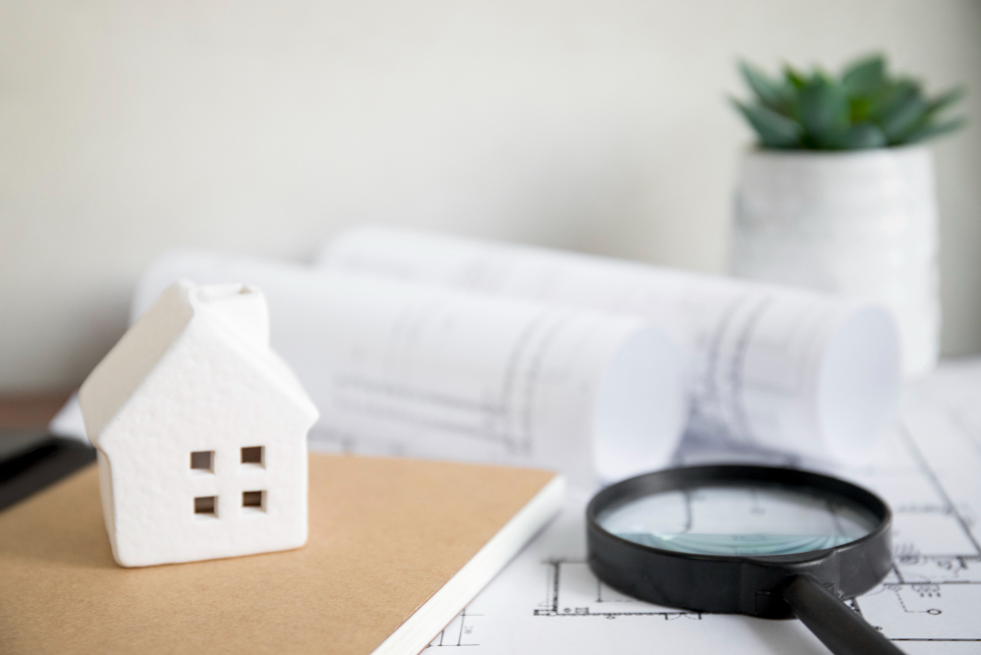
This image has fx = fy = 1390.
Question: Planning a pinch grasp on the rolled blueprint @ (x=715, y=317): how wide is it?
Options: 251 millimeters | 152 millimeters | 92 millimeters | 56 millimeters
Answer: 56 millimeters

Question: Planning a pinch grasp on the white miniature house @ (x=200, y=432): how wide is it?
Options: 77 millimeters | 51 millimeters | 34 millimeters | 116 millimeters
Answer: 77 millimeters

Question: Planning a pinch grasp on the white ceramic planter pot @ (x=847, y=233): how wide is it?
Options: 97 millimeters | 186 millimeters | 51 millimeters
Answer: 97 millimeters

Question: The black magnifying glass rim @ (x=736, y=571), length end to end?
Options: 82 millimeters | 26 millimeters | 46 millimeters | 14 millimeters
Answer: 82 millimeters

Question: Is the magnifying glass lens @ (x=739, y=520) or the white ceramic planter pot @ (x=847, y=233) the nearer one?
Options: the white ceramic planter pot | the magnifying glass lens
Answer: the magnifying glass lens

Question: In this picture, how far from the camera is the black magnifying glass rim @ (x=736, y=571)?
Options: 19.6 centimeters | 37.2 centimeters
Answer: 37.2 centimeters

